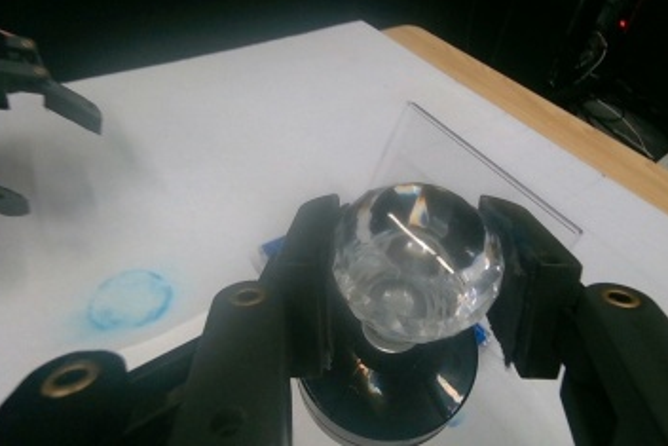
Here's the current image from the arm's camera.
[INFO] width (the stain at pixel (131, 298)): 4.9 centimetres
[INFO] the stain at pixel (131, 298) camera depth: 26.0 centimetres
